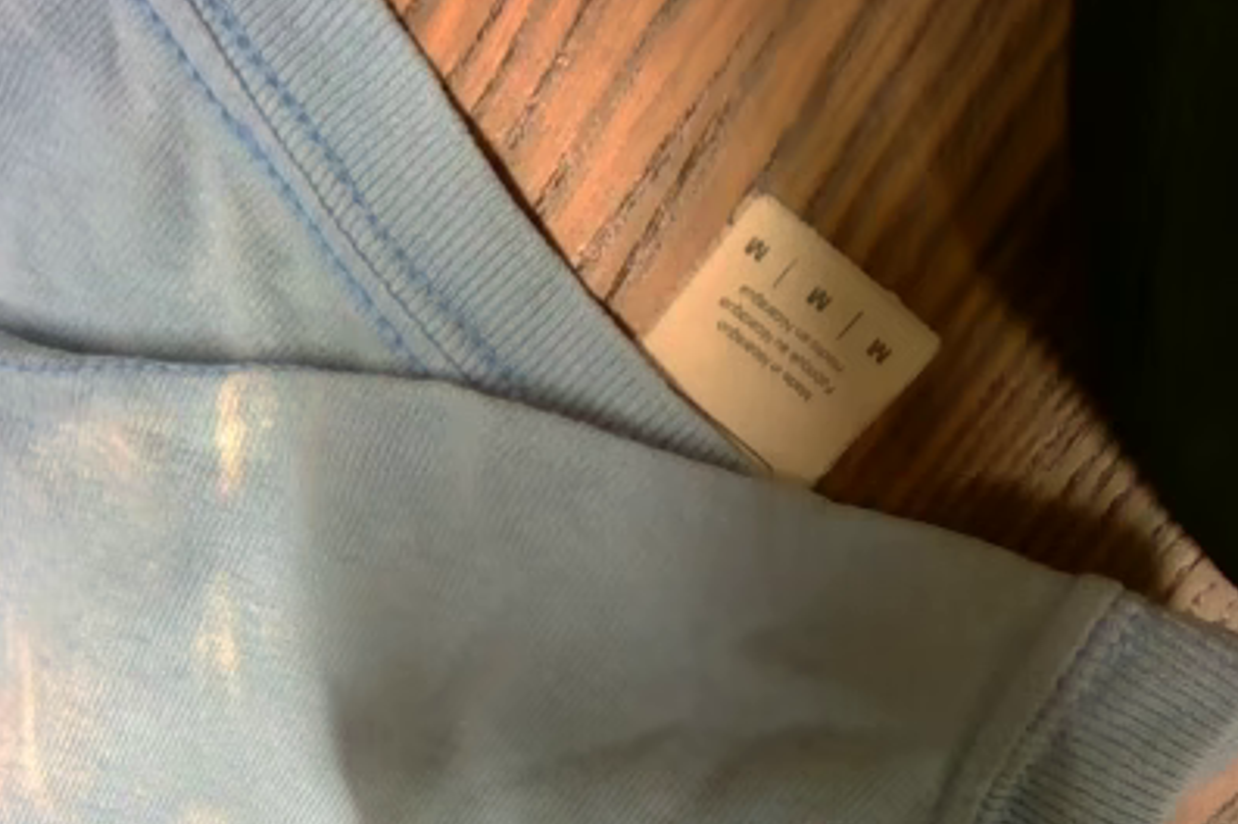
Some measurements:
**Give the depth of the cloth at pixel <213, 547> relative to the camera. In cm, please. No need to be exact. Just the number.**
13

**Can the hand, opened 1 centimetre, get around the white label?**
No

**What's the camera depth reading for the white label in cm? No need to be exact. Just the number.**
11

